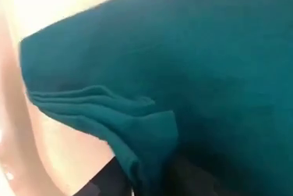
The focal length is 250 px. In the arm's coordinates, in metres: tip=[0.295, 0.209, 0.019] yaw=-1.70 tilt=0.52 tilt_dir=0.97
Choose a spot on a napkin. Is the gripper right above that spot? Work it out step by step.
Napkin: at (251, 81)
Going straight down, the gripper lands at: (150, 162)
Gap right in the picture ≈ 0.037 m
Gap up in the picture ≈ 0.035 m
Picture right, in the arm's axes = (cos(yaw), sin(yaw)) = (cos(-1.70), sin(-1.70)) = (-0.129, -0.992)
Picture up, in the arm's axes = (-sin(yaw), cos(yaw)) = (0.992, -0.129)
Move = gap right × picture right + gap up × picture up = 0.037 × (-0.129, -0.992) + 0.035 × (0.992, -0.129) = (0.030, -0.041) m
Target = tip + move = (0.295, 0.209) + (0.030, -0.041) = (0.325, 0.168) m
Length of the move = √(0.030² + (-0.041)²) = 0.051 m
Lined up (within 0.02 m)? 0.051 ≥ 0.02, so no
